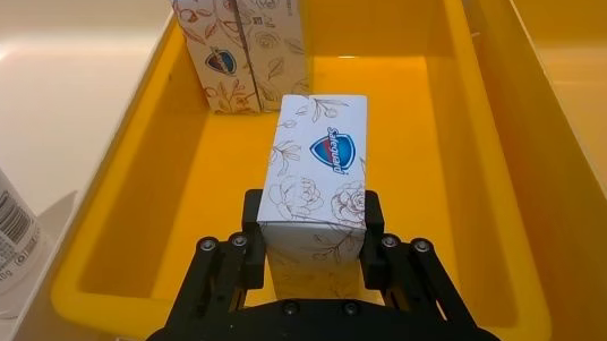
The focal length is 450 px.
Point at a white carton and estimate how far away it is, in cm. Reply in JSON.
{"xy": [317, 168], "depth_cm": 15.7}
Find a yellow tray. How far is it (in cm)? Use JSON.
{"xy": [419, 129], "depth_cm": 29.4}
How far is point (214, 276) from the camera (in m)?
0.143
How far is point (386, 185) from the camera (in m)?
0.269
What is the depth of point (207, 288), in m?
0.139
